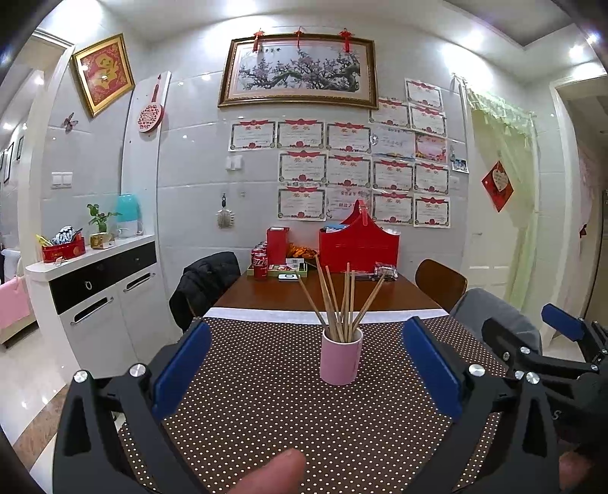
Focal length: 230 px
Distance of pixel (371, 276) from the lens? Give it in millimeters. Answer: 1111
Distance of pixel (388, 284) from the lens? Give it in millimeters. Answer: 1018
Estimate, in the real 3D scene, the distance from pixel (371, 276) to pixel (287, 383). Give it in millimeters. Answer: 790
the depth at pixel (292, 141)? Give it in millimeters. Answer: 1229
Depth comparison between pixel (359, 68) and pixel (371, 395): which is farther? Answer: pixel (359, 68)
